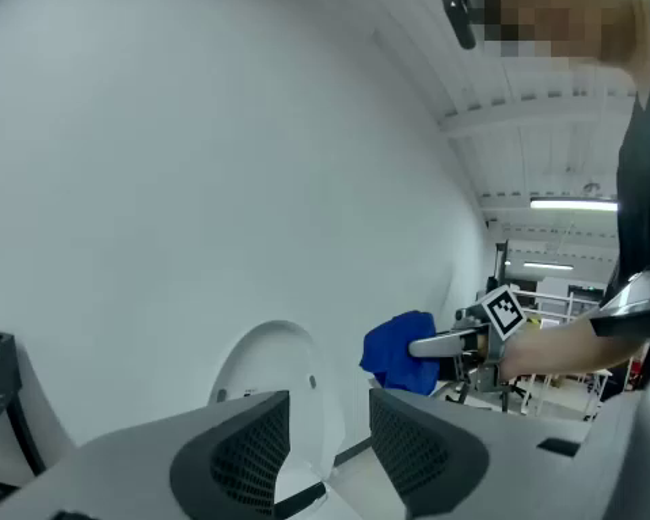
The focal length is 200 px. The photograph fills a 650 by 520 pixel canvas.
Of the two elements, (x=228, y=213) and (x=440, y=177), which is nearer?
(x=228, y=213)

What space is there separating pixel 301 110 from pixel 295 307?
25.19 inches

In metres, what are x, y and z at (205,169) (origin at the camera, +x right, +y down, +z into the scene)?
(-0.285, -0.226, 0.448)

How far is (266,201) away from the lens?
54.3cm

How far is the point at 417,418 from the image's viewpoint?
6.6 centimetres

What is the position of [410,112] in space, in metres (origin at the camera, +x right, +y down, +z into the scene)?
(0.519, -0.945, 1.117)

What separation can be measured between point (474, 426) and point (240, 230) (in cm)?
53.6

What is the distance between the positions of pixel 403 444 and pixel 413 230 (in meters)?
1.088

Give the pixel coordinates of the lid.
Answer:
[270,387]

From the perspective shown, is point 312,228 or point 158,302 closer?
point 158,302

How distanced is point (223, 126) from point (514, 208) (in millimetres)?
2785

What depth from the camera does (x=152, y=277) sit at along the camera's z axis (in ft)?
1.161

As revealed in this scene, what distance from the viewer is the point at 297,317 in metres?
0.582

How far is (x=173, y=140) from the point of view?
0.398 m

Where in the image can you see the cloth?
[400,352]

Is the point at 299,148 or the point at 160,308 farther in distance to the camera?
the point at 299,148

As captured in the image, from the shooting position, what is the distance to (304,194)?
620mm

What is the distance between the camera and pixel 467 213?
1.723 m

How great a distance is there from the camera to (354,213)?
75.7cm
